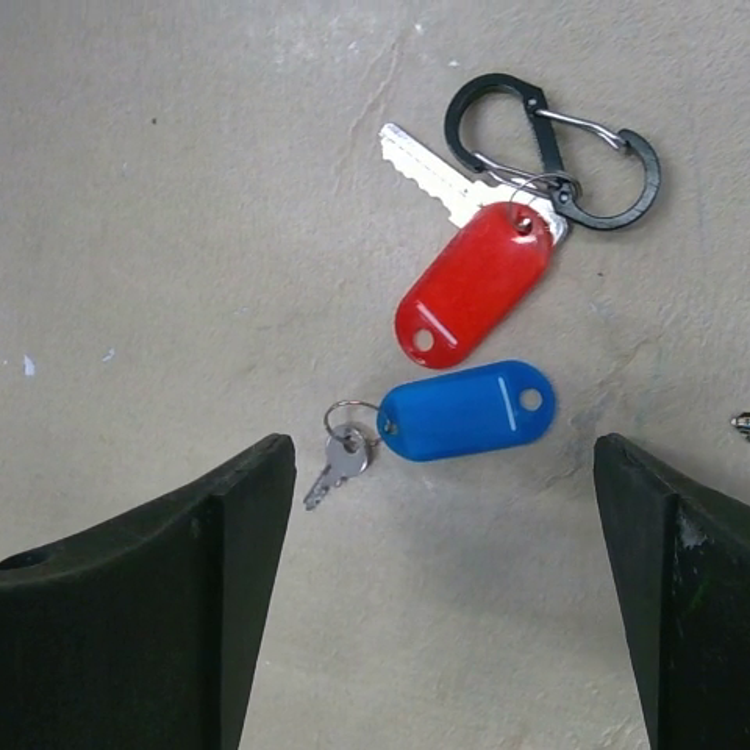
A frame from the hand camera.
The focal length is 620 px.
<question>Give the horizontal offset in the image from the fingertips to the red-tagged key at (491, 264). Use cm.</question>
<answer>I'd say 1 centimeter to the right.</answer>
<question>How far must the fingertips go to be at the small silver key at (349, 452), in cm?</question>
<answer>The gap is 4 centimeters.</answer>
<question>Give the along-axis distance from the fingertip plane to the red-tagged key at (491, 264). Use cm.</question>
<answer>3 centimeters from the fingertips.</answer>
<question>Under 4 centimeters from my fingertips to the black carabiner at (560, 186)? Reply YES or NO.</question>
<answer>NO.</answer>
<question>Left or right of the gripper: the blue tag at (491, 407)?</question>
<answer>Pretty sure it's right.</answer>
